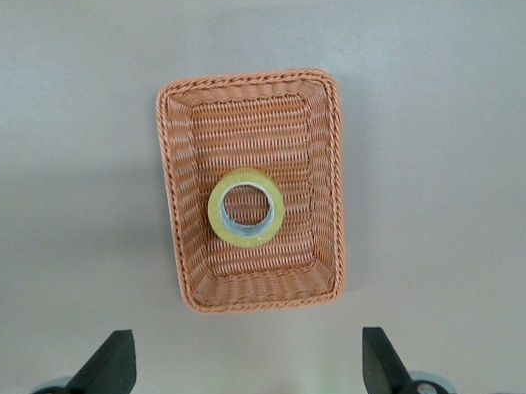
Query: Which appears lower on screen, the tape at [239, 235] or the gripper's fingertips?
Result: The gripper's fingertips.
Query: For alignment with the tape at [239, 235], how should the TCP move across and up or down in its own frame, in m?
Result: 0.038m to the left, 0.051m down.
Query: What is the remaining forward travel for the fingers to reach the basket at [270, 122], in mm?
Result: Roughly 431mm.
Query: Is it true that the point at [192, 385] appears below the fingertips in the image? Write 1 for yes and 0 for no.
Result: 1.
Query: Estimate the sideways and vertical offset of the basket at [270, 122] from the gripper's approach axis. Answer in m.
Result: 0.009m to the right, 0.118m up.
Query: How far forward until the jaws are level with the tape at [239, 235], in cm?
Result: Roughly 42.0cm.
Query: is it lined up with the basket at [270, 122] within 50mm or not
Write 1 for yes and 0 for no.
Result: 0
